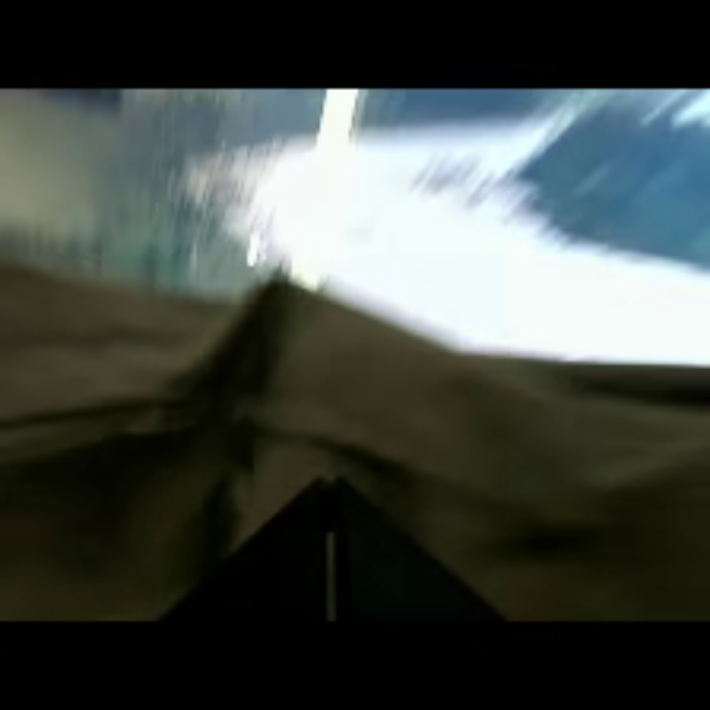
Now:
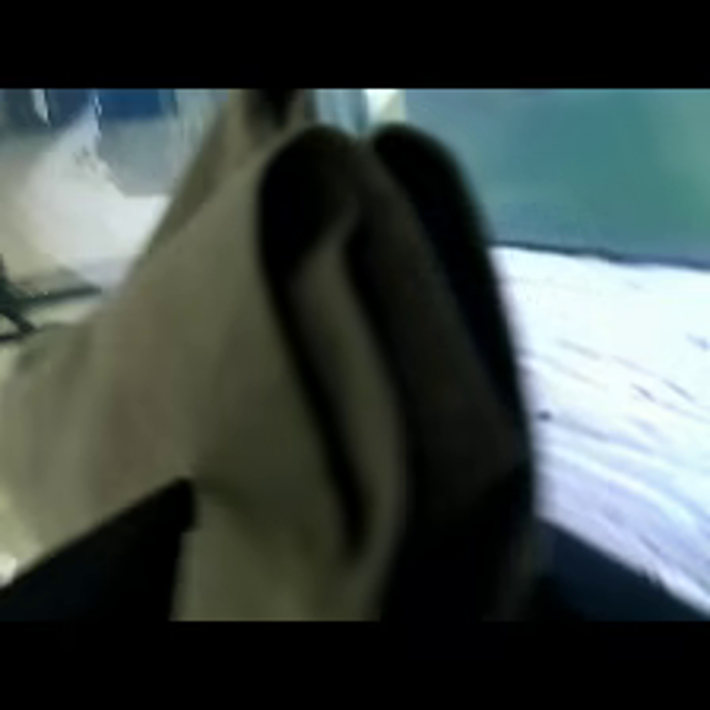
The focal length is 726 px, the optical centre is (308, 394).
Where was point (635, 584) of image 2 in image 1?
on the gripper
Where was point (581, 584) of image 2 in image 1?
on the gripper
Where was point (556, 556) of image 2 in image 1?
on the gripper
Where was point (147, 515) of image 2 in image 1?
on the gripper
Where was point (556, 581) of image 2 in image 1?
on the gripper
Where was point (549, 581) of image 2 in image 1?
on the gripper
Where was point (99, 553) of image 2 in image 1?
on the gripper
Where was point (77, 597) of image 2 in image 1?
on the gripper
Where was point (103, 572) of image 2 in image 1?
on the gripper
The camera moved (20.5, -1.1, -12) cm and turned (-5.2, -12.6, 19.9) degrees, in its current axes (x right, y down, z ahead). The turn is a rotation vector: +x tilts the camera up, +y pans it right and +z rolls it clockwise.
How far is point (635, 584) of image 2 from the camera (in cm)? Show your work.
In image 1: it moves with the camera, so can't triangulate
Estimated depth ≈ 11.4 cm
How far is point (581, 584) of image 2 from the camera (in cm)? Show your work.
In image 1: it moves with the camera, so can't triangulate
Estimated depth ≈ 11.4 cm
